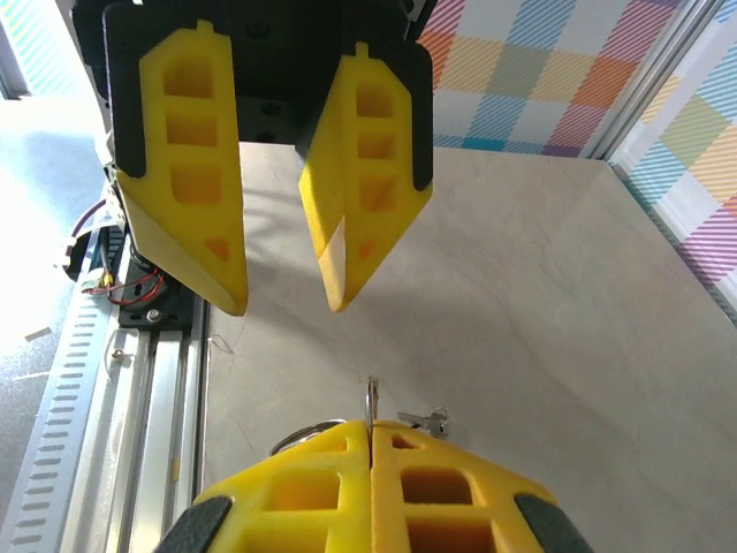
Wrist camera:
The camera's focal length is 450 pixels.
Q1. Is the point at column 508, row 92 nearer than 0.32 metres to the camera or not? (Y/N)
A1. N

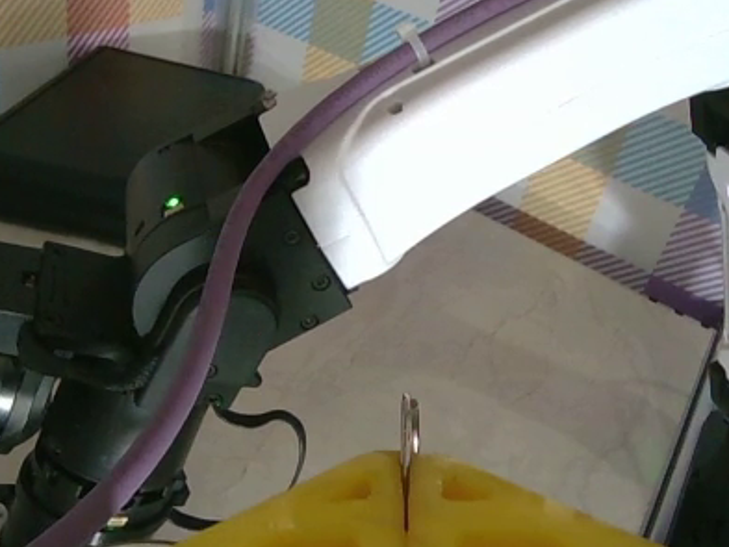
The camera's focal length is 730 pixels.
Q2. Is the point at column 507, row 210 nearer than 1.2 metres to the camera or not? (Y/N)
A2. Y

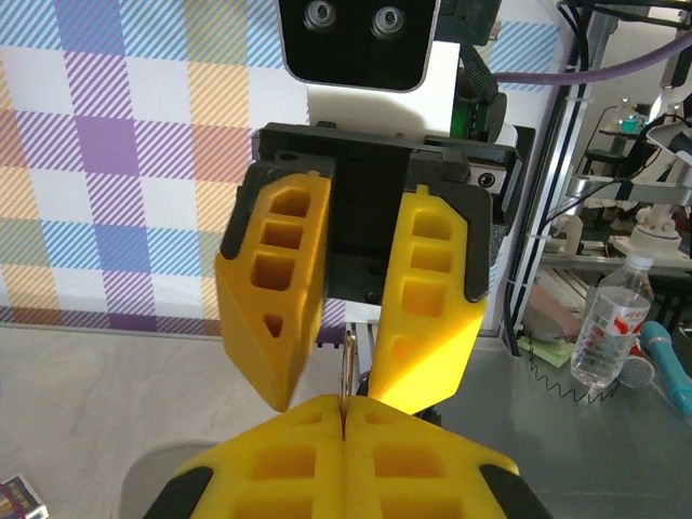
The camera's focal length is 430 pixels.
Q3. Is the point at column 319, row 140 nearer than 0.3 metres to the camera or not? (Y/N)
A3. Y

